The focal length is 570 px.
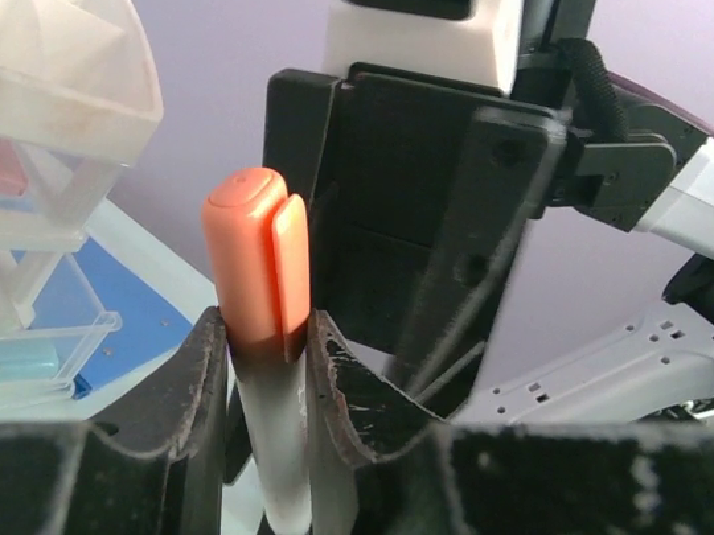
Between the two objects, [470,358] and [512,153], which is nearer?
[512,153]

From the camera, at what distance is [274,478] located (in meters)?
0.160

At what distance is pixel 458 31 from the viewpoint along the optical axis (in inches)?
6.32

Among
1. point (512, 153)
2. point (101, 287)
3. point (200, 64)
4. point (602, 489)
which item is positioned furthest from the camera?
point (200, 64)

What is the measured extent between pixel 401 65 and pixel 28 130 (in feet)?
0.560

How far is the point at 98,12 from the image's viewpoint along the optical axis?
0.978 ft

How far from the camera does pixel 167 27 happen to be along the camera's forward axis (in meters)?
0.655

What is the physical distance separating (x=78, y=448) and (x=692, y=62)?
0.723 m

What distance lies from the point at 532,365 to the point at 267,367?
66.6 centimetres

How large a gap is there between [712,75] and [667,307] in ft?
1.034

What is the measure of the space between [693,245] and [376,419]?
32.9 cm

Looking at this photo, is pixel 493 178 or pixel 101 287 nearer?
pixel 493 178

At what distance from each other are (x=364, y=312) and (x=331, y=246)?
0.029 m

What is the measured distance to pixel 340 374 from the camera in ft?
0.325

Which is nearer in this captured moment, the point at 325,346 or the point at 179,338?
the point at 325,346

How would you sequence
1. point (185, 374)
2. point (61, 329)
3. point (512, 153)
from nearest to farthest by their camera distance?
point (185, 374)
point (512, 153)
point (61, 329)

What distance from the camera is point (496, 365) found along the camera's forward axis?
752 mm

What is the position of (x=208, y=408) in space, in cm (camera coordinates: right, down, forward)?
(-2.4, 2.3, 9.1)

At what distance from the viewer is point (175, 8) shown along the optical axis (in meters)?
0.648

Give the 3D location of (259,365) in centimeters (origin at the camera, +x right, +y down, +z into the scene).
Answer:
(-2.3, 2.3, 13.3)

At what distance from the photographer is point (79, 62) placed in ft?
0.865

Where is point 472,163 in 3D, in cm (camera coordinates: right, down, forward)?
(3.1, -2.8, 15.9)

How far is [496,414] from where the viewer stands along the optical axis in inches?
17.19
